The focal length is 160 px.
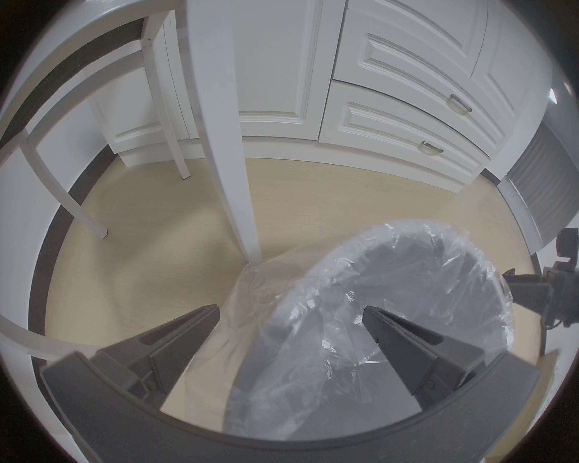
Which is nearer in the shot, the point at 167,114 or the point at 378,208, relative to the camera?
the point at 167,114

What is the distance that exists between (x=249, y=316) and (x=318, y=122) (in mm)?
496

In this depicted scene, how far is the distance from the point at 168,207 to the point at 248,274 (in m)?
0.307

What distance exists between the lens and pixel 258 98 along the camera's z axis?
322 millimetres

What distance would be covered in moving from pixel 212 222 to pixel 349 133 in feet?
1.481

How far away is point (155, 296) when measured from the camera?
252 millimetres

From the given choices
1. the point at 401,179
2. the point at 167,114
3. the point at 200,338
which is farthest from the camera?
the point at 401,179

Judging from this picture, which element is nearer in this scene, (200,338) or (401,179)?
(200,338)

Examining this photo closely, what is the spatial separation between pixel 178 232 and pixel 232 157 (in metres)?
0.325

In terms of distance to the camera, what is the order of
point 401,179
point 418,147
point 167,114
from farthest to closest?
point 401,179, point 418,147, point 167,114

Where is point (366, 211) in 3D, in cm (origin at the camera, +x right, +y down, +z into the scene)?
(22.0, -6.0, 41.5)

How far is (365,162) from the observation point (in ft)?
1.604

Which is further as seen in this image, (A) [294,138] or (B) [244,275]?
(A) [294,138]

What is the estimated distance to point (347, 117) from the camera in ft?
1.169

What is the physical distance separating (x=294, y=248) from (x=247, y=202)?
0.665ft

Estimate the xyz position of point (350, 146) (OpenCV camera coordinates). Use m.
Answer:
(0.191, -0.270, 0.432)

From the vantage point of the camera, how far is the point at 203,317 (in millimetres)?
76

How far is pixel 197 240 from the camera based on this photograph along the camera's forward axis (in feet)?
1.076

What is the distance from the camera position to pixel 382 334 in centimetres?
6.7

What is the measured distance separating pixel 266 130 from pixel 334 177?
0.827ft

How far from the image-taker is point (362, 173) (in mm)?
505

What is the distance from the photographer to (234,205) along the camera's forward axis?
0.148 m

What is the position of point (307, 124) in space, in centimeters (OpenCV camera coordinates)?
(5.2, -30.2, 38.4)
